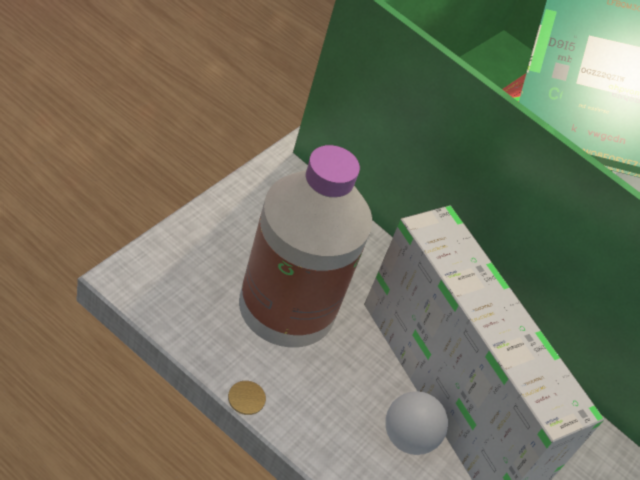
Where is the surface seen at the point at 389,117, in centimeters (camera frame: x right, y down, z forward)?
(4.9, -8.6, 68.6)

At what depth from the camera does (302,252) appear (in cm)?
58.5

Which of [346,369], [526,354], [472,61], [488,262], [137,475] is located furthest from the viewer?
[137,475]

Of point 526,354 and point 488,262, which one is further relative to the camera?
point 488,262

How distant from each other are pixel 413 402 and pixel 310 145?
0.242 metres

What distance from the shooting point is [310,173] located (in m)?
0.571

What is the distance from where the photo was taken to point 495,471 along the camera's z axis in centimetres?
59.9

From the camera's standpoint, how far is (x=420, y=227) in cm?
62.4

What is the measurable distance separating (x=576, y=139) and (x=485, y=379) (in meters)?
0.200

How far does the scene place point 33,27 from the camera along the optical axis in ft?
6.864

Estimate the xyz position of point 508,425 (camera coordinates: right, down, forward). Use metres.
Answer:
(0.111, 0.110, 0.575)

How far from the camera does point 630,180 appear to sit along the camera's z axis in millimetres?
807

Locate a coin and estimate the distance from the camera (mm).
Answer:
[246,397], 626 mm

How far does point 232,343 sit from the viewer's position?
0.652 metres

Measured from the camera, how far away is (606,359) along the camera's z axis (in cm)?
65.4

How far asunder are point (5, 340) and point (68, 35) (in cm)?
78.8

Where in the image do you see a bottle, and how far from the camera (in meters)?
(305, 250), 0.584 meters

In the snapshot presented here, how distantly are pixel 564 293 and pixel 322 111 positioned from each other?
224 millimetres

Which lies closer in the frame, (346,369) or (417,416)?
(417,416)
